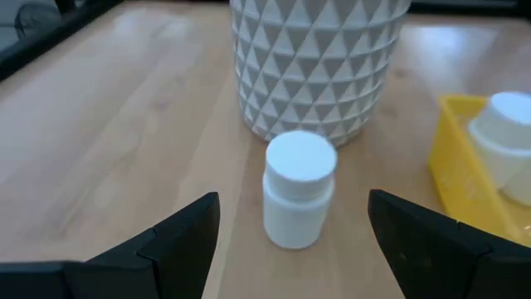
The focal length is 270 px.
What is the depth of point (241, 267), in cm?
16.9
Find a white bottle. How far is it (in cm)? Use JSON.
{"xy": [301, 154], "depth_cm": 13.6}
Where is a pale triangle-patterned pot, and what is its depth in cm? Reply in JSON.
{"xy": [314, 45], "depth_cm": 16.5}
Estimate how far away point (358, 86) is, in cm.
19.3
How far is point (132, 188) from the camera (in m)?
0.211
